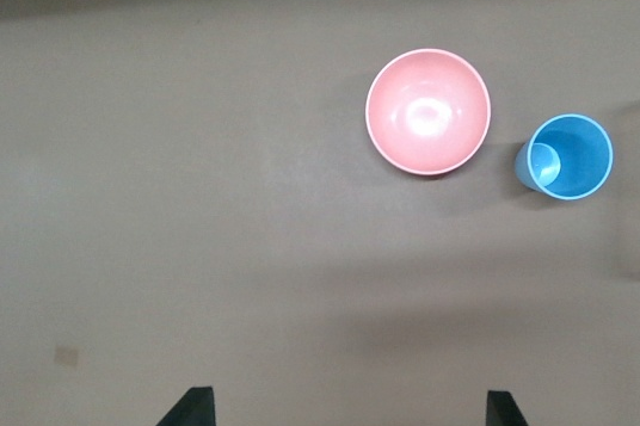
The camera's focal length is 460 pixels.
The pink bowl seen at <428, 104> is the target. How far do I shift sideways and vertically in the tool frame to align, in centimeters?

6.5 centimeters to the right; 16.5 centimeters up.

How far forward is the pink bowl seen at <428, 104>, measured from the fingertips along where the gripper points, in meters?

0.399 meters.

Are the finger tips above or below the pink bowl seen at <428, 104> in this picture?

Below.

